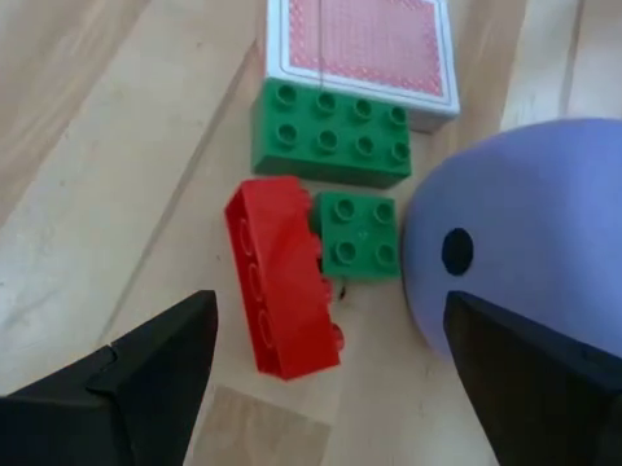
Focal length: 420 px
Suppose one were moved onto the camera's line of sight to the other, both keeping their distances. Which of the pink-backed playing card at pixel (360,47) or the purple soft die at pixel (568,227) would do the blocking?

the purple soft die

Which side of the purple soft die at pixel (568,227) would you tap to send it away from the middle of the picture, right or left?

left

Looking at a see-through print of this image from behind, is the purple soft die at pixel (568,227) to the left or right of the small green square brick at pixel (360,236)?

left

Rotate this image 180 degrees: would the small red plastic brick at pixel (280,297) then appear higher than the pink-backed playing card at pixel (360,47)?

yes

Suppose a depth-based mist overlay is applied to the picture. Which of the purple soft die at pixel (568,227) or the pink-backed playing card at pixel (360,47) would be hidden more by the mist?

the pink-backed playing card

